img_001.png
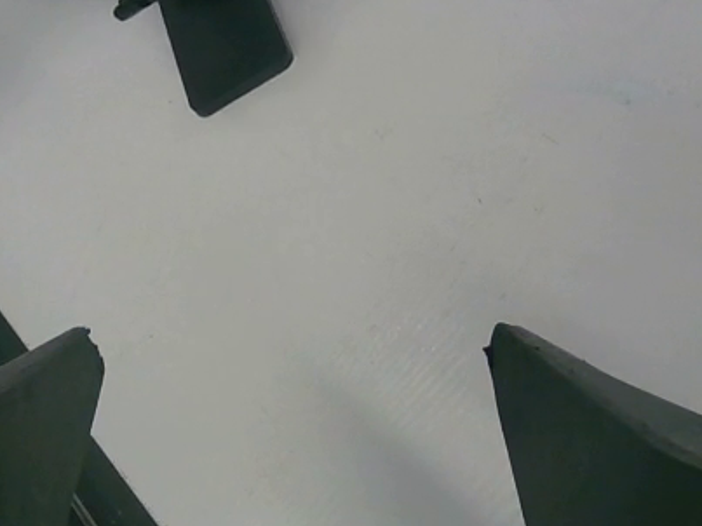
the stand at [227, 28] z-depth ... 41.6 centimeters.
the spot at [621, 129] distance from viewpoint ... 31.5 centimeters.
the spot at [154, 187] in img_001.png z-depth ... 40.7 centimeters.
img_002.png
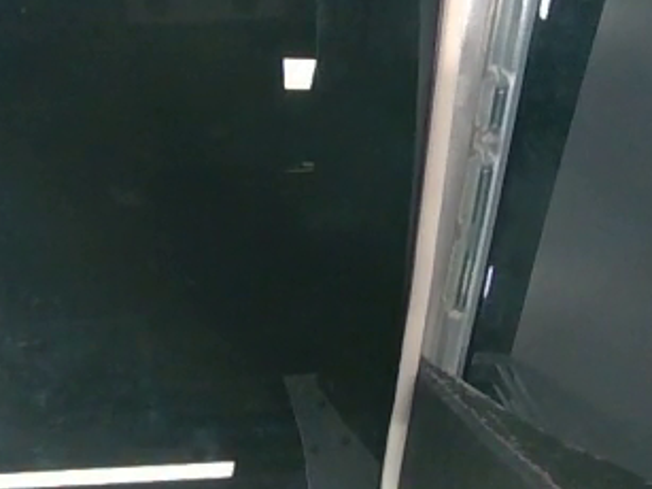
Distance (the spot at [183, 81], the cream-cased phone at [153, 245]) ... 2.3 centimeters.
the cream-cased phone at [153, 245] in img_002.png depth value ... 11.3 centimeters.
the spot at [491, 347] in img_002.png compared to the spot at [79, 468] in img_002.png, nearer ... The spot at [79, 468] in img_002.png.
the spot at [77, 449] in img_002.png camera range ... 12.5 centimeters.
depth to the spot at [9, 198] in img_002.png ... 10.6 centimeters.
